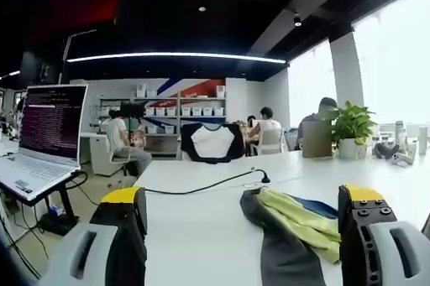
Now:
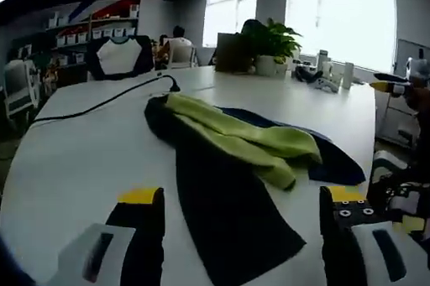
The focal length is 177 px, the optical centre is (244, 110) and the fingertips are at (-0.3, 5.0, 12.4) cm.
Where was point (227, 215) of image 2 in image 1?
[288, 275]
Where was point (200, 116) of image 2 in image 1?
[285, 209]
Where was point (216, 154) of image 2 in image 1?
[292, 238]
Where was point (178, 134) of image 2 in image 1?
[266, 222]
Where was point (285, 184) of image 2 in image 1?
[333, 260]
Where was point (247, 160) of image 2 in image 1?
[312, 244]
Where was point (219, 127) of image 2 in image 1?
[298, 218]
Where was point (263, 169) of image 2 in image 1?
[321, 250]
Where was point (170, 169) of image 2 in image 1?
[258, 246]
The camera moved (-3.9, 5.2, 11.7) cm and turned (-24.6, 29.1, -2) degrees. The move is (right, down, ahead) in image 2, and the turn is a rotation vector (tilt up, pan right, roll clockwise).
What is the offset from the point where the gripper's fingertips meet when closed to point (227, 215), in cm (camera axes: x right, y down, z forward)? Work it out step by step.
Match in image 1: (288, 275)
Lens distortion: too large to triangulate
Depth by eye ≈ 15.6 cm
Right of the camera ≈ -1.7 cm
Down from the camera ≈ 10.7 cm
From the fingertips = (right, down, depth) - fingertips = (-1.7, 10.7, 15.6) - (-0.3, 5.0, 12.4) = (-1.4, 5.7, 3.2) cm
Would closing now pinch that exact spot? no
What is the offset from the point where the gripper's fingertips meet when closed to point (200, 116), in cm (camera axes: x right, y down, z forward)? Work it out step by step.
Match in image 1: (285, 209)
Lens distortion: too large to triangulate
Depth by eye ≈ 32.4 cm
Right of the camera = (x - centre x) * depth / focal length = (200 - 244) * 32.4 / 177 = -8.1 cm
Down from the camera = (y - centre y) * depth / focal length = (116 - 110) * 32.4 / 177 = 1.1 cm
From the fingertips = (right, down, depth) - fingertips = (-8.1, 1.1, 32.4) - (-0.3, 5.0, 12.4) = (-7.8, -3.9, 20.0) cm
Would closing now pinch that exact spot? no
